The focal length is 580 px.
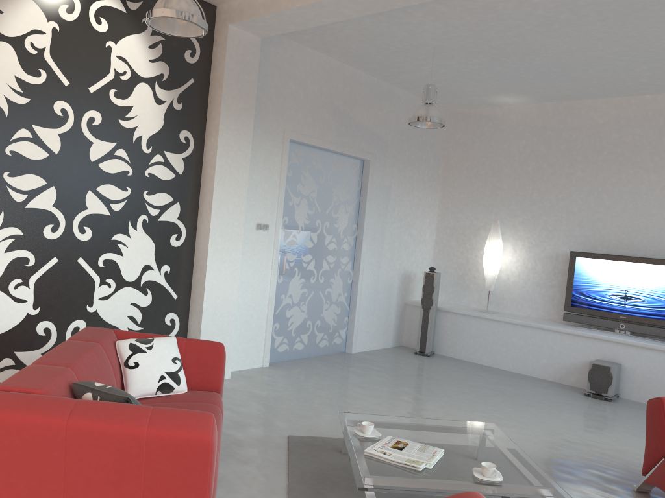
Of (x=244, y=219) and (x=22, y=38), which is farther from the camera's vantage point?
(x=244, y=219)

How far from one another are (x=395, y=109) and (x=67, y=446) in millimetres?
6235

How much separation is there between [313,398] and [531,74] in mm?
4293

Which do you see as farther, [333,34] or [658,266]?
[658,266]

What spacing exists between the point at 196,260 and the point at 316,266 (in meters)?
1.82

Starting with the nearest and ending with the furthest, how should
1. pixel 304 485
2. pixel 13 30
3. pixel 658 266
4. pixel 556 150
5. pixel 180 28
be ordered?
1. pixel 304 485
2. pixel 180 28
3. pixel 13 30
4. pixel 658 266
5. pixel 556 150

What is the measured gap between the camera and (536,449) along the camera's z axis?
4.43 metres

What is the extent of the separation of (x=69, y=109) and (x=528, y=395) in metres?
5.11

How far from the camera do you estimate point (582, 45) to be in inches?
215

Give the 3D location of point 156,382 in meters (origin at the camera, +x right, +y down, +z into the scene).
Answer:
(-1.09, 0.83, 3.56)

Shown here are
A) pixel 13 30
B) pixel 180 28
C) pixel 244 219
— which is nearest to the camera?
pixel 180 28

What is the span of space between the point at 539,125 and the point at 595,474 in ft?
16.3

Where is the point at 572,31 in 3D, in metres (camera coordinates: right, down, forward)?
(2.14, -1.94, 5.13)

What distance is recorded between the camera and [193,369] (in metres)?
3.82

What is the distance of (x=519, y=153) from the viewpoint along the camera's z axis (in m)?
7.85

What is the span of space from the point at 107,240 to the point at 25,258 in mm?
654

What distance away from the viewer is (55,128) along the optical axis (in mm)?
4351

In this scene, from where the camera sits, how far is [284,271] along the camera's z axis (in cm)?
645

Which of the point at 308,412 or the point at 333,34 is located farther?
the point at 333,34

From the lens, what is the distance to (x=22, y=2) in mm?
4101

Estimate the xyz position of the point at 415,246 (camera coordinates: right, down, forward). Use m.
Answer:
(1.19, -0.04, 8.26)

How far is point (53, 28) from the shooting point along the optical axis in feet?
14.0

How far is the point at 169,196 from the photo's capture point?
5.14 m
